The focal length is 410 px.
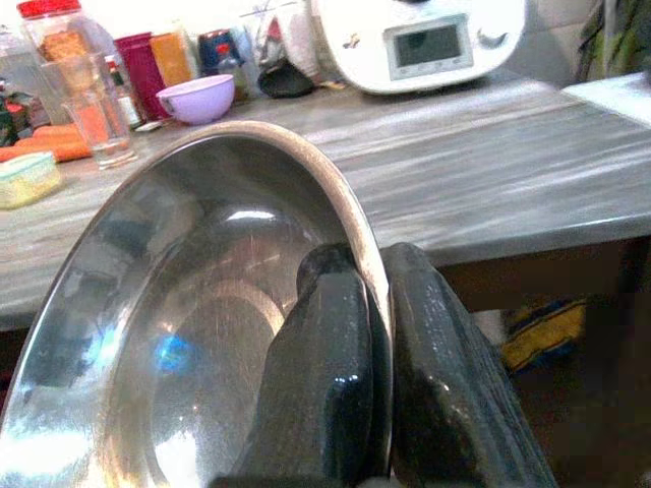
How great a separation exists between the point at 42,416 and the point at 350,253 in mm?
147

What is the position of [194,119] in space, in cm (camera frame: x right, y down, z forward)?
(-23.1, -20.6, 71.1)

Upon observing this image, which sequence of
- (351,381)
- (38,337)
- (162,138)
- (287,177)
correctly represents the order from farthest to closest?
(162,138), (38,337), (287,177), (351,381)

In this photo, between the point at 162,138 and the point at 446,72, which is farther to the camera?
the point at 162,138

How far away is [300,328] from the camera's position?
6.9 centimetres

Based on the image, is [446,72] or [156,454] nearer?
[156,454]

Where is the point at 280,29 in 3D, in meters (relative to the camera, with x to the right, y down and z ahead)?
(-0.088, -0.386, 0.760)

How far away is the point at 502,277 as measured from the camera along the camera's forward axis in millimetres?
281

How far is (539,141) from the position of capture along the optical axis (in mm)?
376

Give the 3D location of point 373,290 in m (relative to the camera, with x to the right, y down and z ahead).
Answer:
(0.009, 0.010, 0.077)

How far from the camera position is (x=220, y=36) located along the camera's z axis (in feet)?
2.549

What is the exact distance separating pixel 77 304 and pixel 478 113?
1.475 ft

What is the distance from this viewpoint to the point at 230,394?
0.464 ft

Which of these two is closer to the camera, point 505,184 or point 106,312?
point 106,312

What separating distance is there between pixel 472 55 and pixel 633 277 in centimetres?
38.5

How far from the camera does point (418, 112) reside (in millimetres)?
526

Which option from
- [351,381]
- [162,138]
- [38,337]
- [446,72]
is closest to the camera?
[351,381]

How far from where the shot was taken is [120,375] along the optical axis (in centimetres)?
17.1

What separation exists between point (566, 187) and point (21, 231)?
1.706 feet

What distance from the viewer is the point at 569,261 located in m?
0.277

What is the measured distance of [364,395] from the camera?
0.201 ft

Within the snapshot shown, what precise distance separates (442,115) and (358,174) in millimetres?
176

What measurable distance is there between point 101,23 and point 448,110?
0.746m
